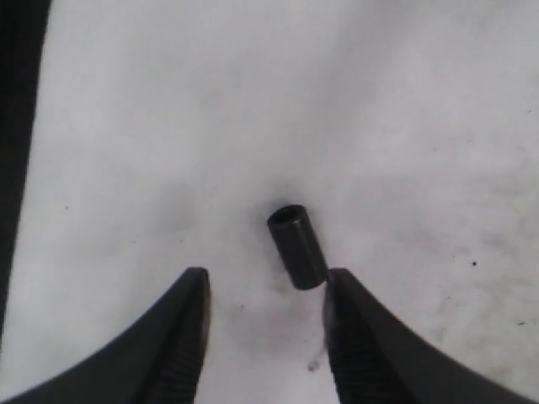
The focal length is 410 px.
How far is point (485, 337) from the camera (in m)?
0.218
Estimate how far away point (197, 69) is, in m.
0.164
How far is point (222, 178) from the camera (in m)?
0.181
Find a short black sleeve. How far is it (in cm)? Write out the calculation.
Location: (299, 246)
Edges: (282, 207), (314, 288)
Apparent size = √((314 - 282)² + (288 - 207)²) = 87 px
Actual size ≈ 3.6 cm
Depth = focal length · actual size / apparent size = 410 · 3.6 / 87 = 17.0 cm
